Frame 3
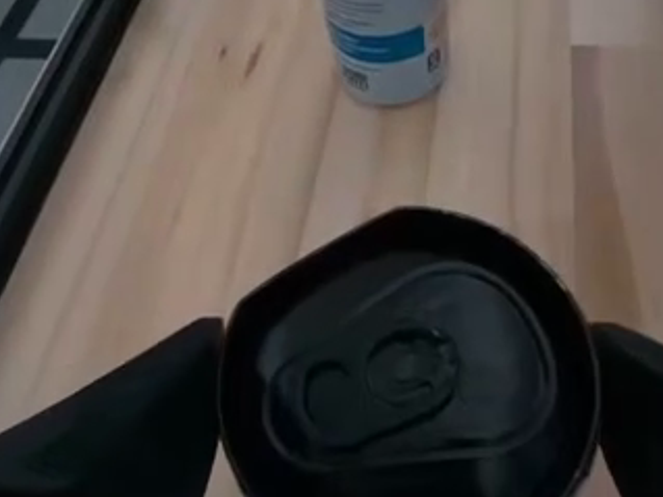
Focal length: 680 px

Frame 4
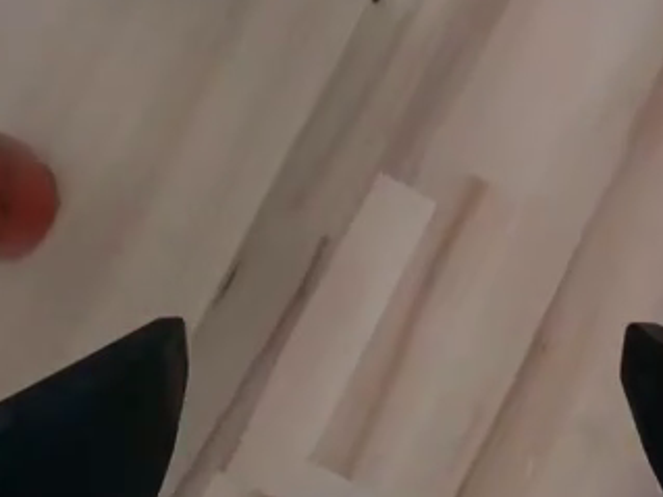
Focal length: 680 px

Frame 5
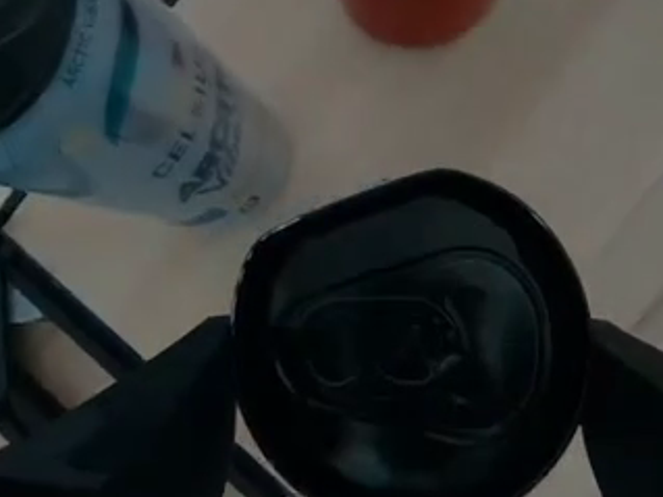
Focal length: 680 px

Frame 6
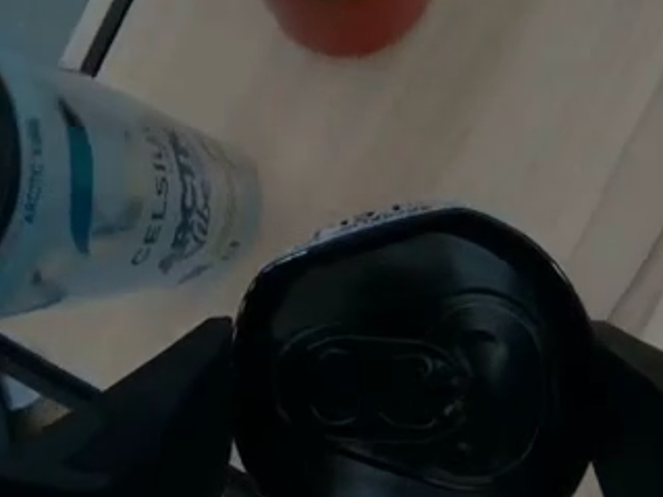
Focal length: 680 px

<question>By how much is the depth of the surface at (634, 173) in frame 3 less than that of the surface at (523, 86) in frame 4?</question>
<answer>13.0 cm.</answer>
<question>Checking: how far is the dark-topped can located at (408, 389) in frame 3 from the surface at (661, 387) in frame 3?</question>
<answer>3.3 cm.</answer>
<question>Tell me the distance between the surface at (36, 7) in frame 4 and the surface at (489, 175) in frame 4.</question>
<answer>27.2 cm.</answer>
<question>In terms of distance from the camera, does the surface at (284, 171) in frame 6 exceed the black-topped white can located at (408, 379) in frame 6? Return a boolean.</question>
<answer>True</answer>
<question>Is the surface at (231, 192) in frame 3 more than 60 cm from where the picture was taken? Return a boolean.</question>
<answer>False</answer>
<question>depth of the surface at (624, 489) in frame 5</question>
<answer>8.8 cm.</answer>
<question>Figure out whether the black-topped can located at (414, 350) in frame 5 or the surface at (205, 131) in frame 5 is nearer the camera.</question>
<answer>The black-topped can located at (414, 350) in frame 5.</answer>
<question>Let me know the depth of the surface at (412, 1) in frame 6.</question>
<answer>21.8 cm.</answer>
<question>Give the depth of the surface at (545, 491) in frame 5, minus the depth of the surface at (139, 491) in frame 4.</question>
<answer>19.8 cm.</answer>
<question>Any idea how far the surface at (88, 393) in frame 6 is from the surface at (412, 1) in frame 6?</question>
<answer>20.2 cm.</answer>
